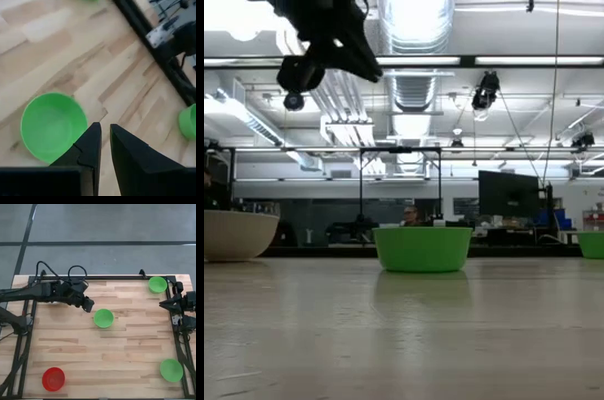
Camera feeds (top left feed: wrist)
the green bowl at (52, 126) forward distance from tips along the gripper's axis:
0.21 m
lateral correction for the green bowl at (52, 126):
left by 0.09 m
